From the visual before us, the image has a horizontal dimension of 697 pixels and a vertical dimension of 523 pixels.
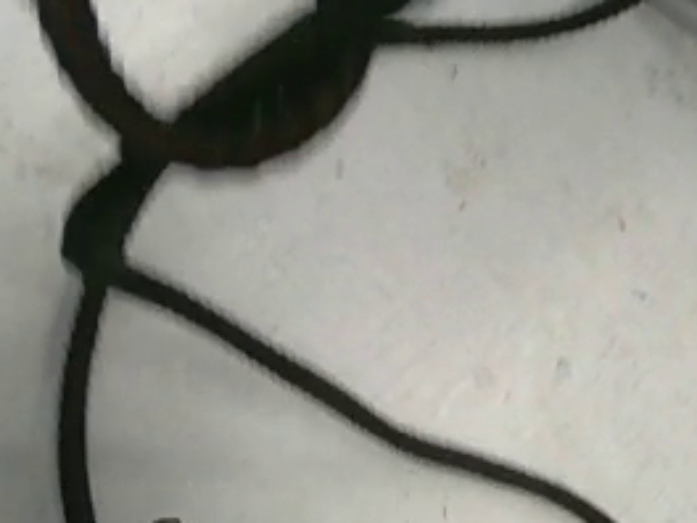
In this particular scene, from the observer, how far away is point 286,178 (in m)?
0.22

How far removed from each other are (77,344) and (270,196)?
0.155 feet

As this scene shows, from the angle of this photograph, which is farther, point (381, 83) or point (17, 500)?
point (381, 83)

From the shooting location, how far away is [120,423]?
0.628 ft

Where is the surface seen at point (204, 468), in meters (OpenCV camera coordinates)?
(-0.025, 0.036, 0.197)

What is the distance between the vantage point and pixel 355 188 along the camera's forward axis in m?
0.23

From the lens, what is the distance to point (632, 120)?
0.879 ft

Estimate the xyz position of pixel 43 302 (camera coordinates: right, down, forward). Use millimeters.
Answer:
(-51, 7, 189)

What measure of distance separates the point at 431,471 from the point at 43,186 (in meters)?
0.09

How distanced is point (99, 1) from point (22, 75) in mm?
21

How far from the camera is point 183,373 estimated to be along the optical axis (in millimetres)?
199

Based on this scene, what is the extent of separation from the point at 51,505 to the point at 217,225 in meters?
0.06

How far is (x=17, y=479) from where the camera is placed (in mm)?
181

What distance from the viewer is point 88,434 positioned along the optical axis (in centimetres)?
18.8

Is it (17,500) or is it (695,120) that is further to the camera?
(695,120)

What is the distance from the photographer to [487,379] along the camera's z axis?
0.23 m

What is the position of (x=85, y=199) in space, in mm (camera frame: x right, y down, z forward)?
(-45, -10, 197)

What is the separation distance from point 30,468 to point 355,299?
0.07 metres

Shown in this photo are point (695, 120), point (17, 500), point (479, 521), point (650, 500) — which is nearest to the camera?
point (17, 500)

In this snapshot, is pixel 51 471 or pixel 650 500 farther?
pixel 650 500

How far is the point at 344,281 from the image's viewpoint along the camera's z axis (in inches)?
8.65

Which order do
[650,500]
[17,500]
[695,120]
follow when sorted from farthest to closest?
[695,120] → [650,500] → [17,500]
